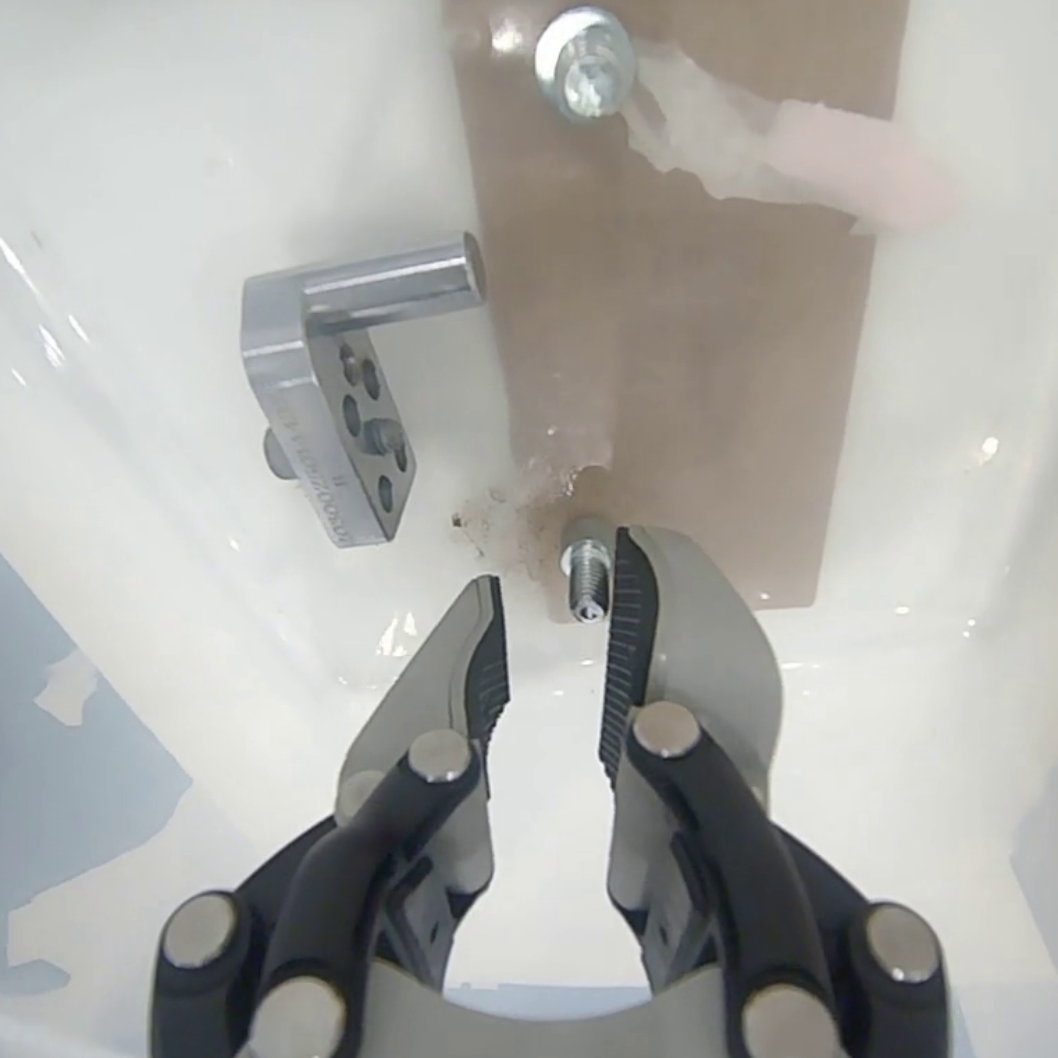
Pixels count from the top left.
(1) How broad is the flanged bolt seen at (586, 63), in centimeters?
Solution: roughly 1.4 centimeters
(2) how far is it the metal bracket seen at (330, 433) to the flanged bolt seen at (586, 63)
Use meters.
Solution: roughly 0.065 meters
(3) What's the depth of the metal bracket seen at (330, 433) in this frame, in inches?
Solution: roughly 3.9 inches
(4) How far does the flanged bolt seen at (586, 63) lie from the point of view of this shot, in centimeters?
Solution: roughly 8.7 centimeters
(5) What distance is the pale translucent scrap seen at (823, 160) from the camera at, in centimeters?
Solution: roughly 9.6 centimeters
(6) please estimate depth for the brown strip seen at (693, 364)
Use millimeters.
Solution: roughly 117 millimeters
